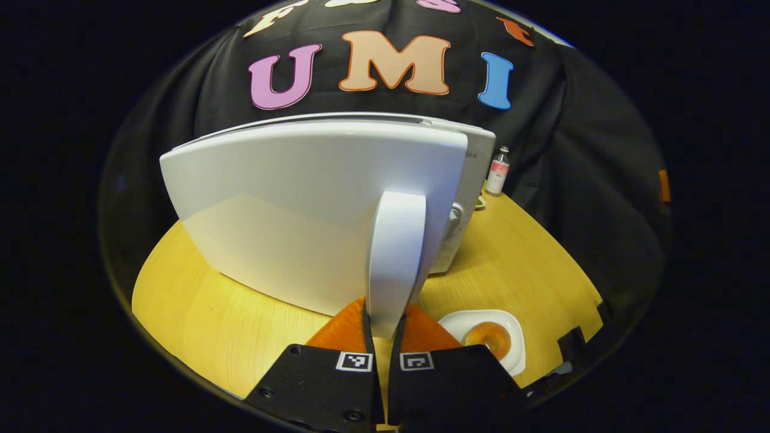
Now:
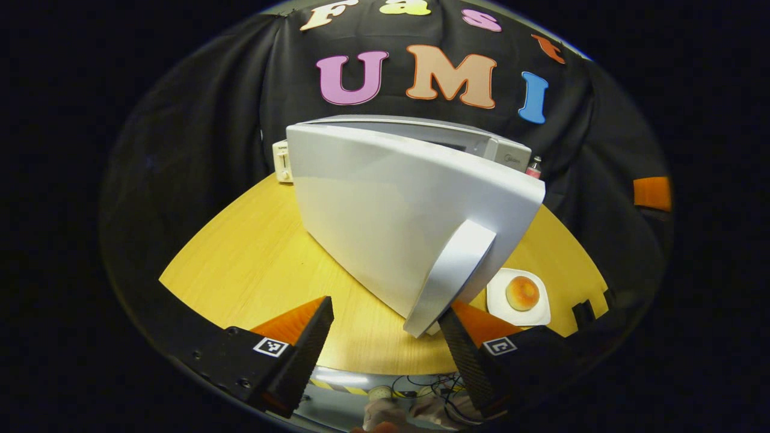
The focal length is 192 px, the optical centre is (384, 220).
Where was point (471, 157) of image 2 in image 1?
moved
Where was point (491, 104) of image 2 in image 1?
[444, 90]
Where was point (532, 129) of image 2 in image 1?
[495, 116]
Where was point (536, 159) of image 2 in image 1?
[503, 149]
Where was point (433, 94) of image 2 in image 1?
[372, 83]
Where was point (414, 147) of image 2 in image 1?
moved
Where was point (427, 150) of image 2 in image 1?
moved
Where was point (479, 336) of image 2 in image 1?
on the gripper
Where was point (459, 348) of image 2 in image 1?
on the gripper
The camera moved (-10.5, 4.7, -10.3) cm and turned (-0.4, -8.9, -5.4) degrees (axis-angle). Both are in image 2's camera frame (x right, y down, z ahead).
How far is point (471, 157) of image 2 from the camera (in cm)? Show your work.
Match in image 1: it moved, so can't triangulate
Depth ≈ 9.9 cm
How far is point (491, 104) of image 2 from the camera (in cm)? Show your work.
Match in image 1: (444, 90)
Lens distortion: too large to triangulate
Depth ≈ 52.4 cm
